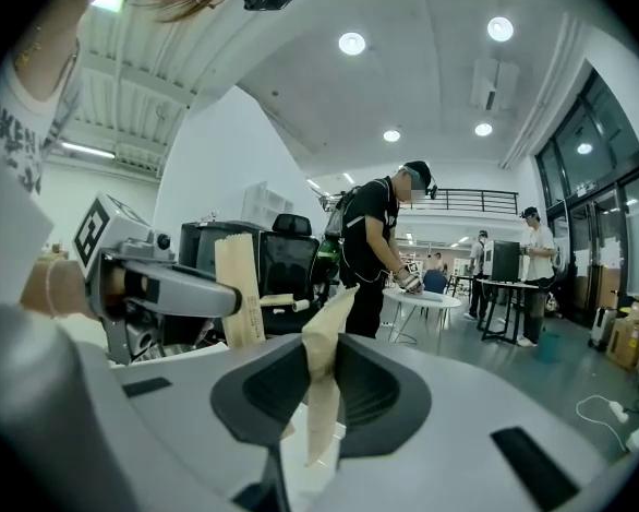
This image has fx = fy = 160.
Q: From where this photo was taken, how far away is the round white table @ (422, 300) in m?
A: 0.79 metres
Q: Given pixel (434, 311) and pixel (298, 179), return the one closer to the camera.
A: Pixel (434, 311)
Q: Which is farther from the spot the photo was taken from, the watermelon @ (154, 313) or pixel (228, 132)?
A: I can't tell, because I don't see any watermelon.
